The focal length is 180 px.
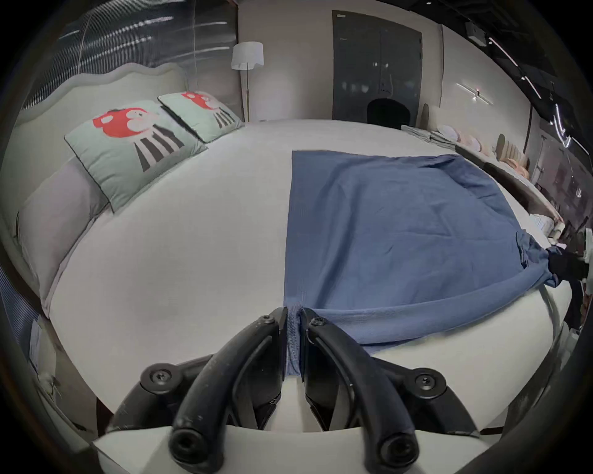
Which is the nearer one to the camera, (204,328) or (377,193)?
(204,328)

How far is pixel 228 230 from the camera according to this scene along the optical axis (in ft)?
0.709

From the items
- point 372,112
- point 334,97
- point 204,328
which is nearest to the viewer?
point 204,328

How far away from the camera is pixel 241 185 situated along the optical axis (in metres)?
0.306

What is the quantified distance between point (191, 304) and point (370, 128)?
1.150m

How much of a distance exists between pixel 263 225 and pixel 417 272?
7.47 inches

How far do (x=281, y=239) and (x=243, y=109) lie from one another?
110.82 inches

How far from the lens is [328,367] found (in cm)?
6.4

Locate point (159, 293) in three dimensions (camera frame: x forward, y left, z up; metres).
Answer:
(0.150, 0.153, -0.063)

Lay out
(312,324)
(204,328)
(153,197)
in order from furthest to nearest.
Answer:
(153,197) > (204,328) > (312,324)

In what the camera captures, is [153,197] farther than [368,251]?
Yes

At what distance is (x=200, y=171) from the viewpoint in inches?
15.08

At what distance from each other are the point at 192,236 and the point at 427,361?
0.299m

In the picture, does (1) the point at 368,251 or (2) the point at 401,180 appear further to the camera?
(2) the point at 401,180

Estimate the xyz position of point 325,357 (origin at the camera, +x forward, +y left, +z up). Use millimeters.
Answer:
(70, -13, -57)

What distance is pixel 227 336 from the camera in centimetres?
12.5

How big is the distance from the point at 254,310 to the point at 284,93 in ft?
9.401

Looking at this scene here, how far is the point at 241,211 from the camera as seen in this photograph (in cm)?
24.6

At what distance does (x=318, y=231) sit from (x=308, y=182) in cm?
12.0

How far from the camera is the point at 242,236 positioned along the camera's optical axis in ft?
0.682

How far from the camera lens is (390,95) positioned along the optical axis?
188.7cm

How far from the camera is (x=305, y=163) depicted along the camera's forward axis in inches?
13.96

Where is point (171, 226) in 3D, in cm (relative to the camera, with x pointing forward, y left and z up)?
(23.0, 19.6, 1.5)
